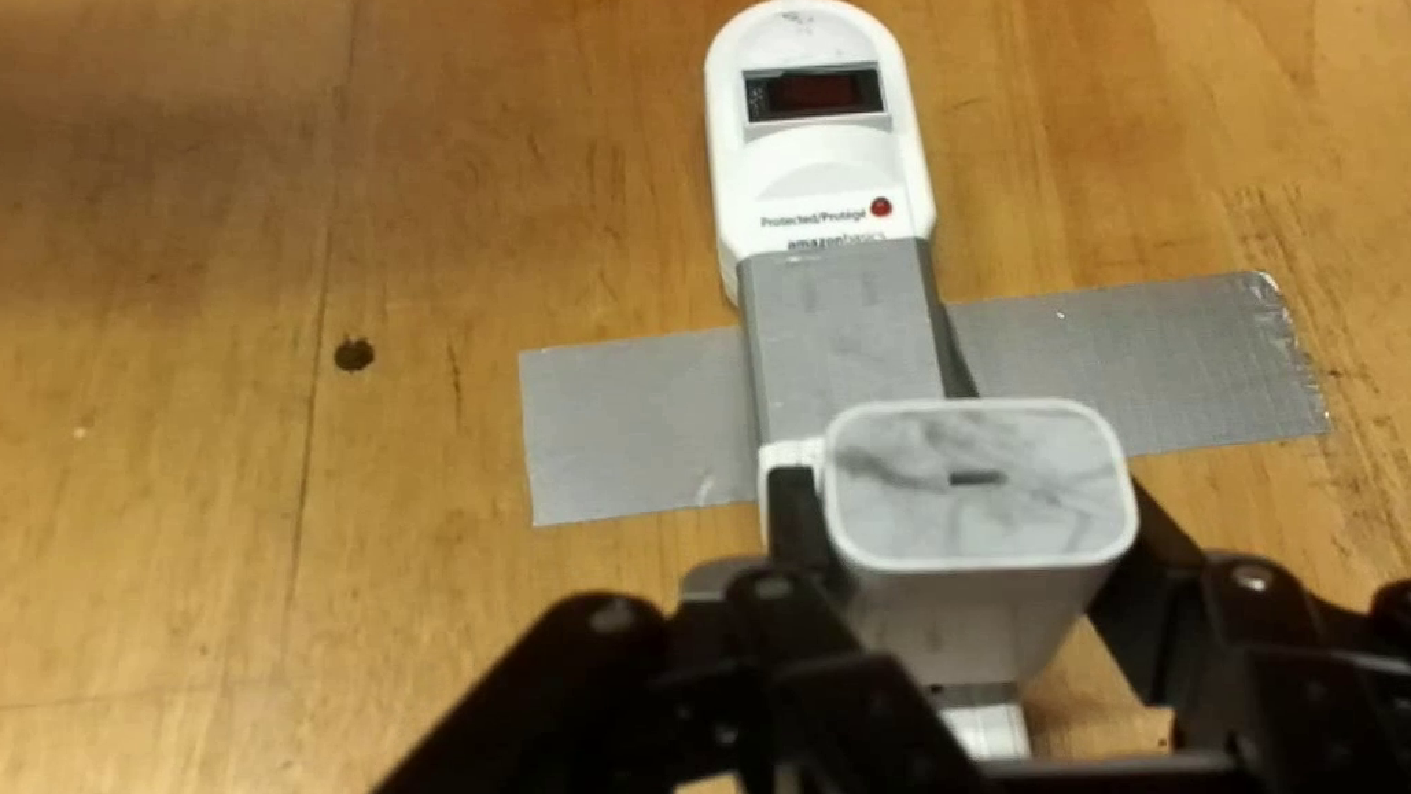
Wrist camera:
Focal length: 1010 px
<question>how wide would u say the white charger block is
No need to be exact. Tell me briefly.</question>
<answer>The estimated width of the white charger block is 4 cm.</answer>
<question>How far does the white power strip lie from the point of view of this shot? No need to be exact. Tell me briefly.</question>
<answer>From the viewpoint of this photo, the white power strip is 23 cm away.</answer>
